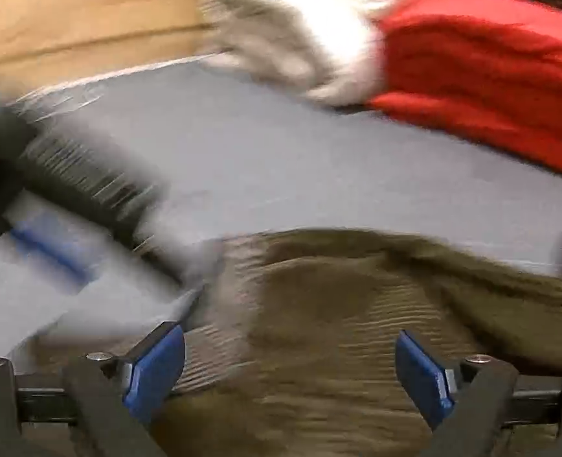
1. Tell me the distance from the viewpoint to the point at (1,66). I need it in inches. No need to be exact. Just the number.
38
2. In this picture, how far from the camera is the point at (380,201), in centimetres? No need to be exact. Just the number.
61
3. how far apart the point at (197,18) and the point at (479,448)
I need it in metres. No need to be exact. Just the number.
1.35
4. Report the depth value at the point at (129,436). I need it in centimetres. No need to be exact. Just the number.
7
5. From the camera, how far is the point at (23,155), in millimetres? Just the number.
179
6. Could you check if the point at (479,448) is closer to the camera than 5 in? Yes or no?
yes
